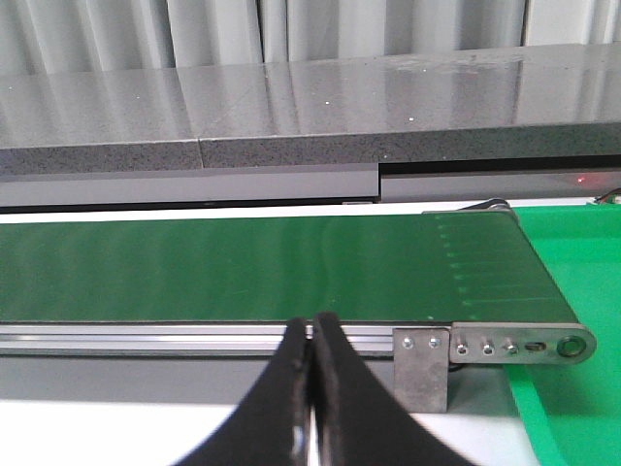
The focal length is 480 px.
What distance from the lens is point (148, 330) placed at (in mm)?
315

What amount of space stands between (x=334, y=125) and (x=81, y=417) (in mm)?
422

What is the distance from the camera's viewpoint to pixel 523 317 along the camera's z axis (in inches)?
11.40

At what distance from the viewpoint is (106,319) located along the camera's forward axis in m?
0.321

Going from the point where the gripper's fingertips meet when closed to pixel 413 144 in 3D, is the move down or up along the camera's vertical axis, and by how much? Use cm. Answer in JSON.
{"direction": "up", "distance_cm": 12.4}

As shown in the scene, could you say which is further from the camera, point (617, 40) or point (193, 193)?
point (617, 40)

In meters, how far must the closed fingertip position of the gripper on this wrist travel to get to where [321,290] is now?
0.216

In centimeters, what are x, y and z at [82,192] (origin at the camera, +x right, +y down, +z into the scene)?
(-30.5, -3.9, 65.4)

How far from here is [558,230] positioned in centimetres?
49.4

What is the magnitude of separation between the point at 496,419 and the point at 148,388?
0.245 meters

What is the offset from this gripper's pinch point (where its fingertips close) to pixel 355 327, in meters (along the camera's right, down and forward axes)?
(0.027, 0.034, 0.183)

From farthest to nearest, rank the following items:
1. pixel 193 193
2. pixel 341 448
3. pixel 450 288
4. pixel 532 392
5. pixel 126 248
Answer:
pixel 193 193 → pixel 126 248 → pixel 450 288 → pixel 532 392 → pixel 341 448

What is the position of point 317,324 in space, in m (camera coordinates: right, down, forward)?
(0.002, 0.023, 0.107)

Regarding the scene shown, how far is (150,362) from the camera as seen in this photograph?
384mm

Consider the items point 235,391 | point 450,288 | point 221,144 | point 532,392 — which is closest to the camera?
point 532,392

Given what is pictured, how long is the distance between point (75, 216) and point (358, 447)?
0.672 meters

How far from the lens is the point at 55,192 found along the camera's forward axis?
658 millimetres

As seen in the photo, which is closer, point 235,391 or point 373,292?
point 373,292

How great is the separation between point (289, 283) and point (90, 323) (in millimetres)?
135

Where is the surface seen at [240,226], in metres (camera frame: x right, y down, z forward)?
(-0.060, 0.004, 0.426)

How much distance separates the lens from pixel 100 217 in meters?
0.641

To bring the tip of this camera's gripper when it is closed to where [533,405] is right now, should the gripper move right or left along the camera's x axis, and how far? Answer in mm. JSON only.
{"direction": "right", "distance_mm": 130}

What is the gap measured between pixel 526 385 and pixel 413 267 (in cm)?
10.3

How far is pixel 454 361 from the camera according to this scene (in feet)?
0.974

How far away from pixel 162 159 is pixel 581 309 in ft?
1.591

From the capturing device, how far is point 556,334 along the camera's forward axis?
0.280m

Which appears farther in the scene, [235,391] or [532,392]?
[235,391]
